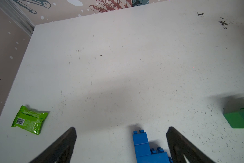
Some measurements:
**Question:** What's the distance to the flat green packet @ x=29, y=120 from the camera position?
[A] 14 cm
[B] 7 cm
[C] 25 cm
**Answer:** [C] 25 cm

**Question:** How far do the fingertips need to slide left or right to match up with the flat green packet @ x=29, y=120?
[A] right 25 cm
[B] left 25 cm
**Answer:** [B] left 25 cm

